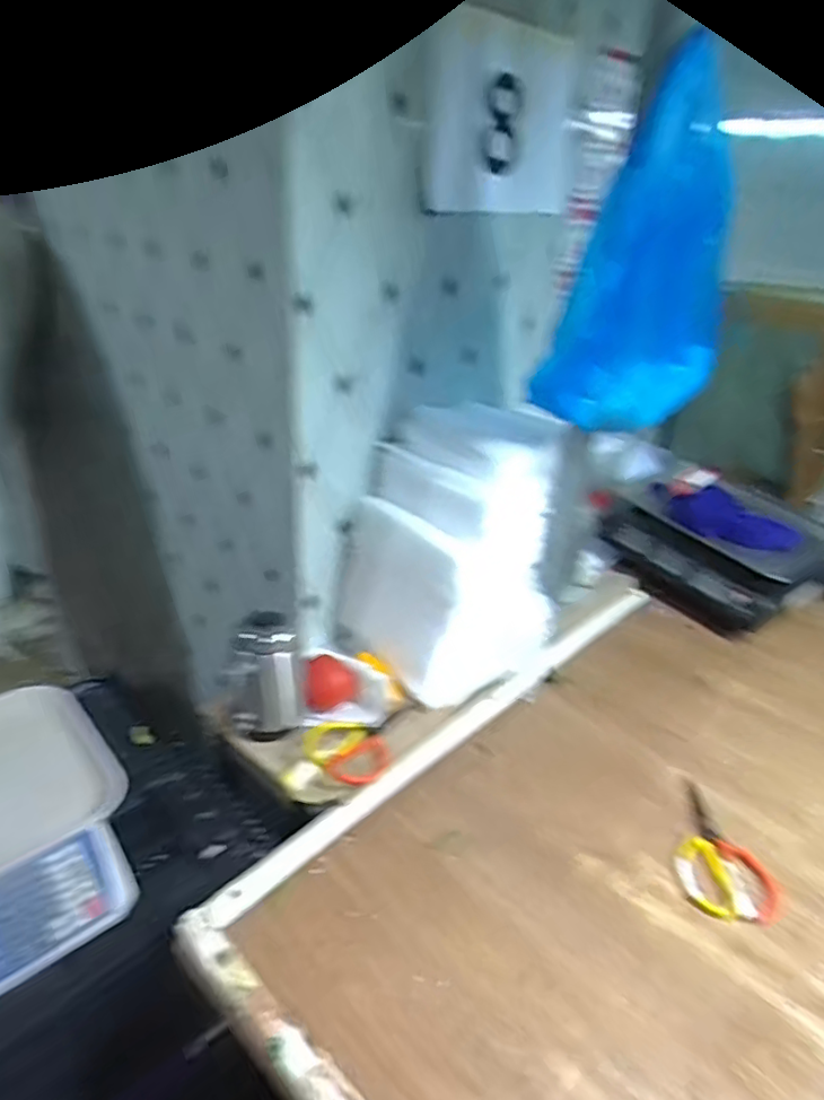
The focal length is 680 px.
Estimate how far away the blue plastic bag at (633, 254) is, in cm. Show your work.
Edge pixels: (712, 32), (554, 417)
Physical span ≈ 46.4 cm
Apparent span = √((712 − 554)² + (417 − 32)²) = 416 px
Depth = focal length × physical span / apparent span = 680 × 46.4 / 416 = 75.8 cm
